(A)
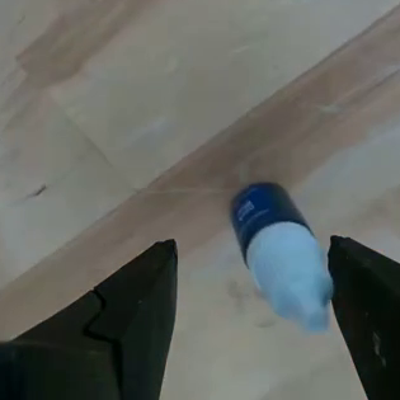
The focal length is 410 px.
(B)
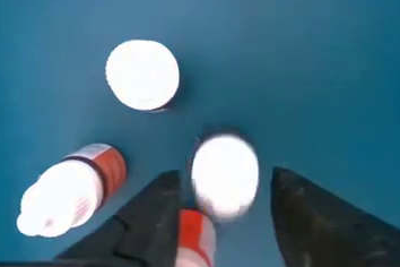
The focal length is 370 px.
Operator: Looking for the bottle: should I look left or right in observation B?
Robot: left
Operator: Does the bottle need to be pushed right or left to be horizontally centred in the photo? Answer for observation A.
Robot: left
